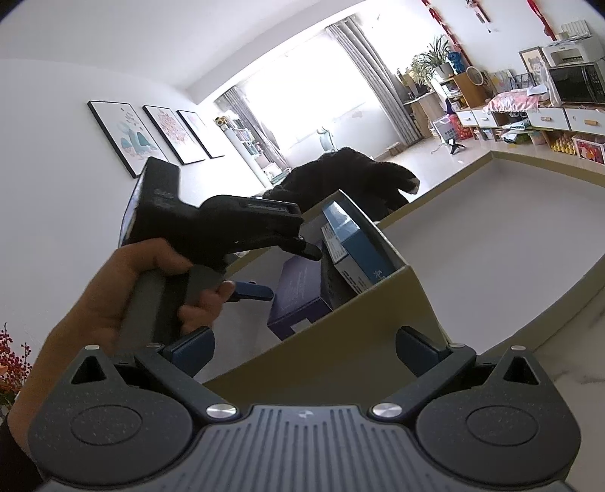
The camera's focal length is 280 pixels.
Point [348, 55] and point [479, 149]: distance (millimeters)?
Approximately 2564 millimeters.

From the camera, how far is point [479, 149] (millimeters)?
I'd say 2292 millimeters.

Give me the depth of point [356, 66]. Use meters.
It's 3.501 meters away.

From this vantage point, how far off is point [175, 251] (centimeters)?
Close to 19.2 centimeters.

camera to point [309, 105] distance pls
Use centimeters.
Approximately 385.5 centimeters.

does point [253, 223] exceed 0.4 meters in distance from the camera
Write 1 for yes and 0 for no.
0

